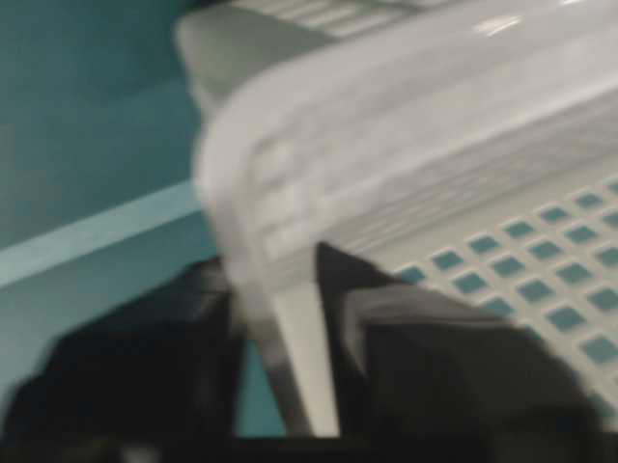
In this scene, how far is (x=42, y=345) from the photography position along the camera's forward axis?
0.758 ft

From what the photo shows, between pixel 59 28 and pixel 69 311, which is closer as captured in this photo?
pixel 59 28

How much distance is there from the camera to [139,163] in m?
0.207

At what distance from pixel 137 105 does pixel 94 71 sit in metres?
0.017

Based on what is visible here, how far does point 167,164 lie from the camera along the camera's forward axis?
0.210 metres

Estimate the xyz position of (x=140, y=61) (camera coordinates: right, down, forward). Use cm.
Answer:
(-4.9, -5.2, 19.1)

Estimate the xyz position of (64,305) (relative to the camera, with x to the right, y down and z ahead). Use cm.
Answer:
(-8.6, 2.8, 22.5)

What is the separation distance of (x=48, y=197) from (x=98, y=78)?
0.143 feet

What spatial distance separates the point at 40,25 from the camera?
0.177 meters

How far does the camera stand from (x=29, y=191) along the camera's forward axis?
19.9cm

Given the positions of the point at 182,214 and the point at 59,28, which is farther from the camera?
the point at 182,214

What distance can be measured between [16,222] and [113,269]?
3.7 centimetres

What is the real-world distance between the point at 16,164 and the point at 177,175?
0.167 ft

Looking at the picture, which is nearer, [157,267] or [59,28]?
[59,28]

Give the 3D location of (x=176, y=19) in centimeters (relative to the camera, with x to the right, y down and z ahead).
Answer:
(-3.7, -6.3, 18.6)

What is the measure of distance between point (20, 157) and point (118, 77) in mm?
40

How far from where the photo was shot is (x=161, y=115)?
0.659ft

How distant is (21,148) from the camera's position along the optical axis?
0.192 m

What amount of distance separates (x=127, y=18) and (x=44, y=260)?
8.8cm

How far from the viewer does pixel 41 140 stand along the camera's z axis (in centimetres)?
19.3

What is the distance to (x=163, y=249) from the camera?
224mm
